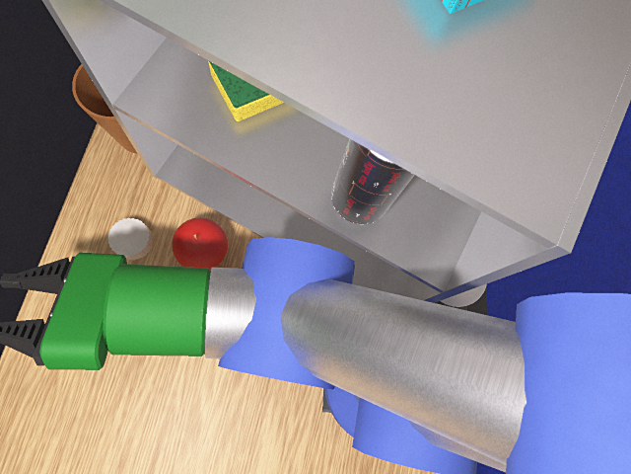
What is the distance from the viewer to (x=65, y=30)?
32.0 centimetres

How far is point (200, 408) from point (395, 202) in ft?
1.031

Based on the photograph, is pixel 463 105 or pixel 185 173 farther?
pixel 185 173

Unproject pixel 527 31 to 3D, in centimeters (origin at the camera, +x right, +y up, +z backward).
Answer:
(12.8, 12.4, -27.6)

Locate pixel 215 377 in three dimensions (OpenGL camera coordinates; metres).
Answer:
(-0.114, -0.160, -0.520)

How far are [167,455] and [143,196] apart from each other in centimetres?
30.1

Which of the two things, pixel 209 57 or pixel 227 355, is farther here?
pixel 227 355

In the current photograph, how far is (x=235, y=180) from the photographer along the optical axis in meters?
0.575

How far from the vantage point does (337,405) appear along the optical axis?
490 millimetres

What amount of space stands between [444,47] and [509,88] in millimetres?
44

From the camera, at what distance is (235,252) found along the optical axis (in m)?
0.561

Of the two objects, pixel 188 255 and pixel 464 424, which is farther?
pixel 188 255

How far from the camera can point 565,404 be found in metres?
0.201

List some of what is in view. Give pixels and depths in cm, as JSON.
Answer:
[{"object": "cap", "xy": [130, 238], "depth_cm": 53.2}]

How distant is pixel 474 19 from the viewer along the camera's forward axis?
27.4cm

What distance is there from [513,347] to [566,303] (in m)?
0.040

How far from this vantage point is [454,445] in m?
0.301

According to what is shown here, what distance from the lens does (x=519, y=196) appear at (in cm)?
24.5
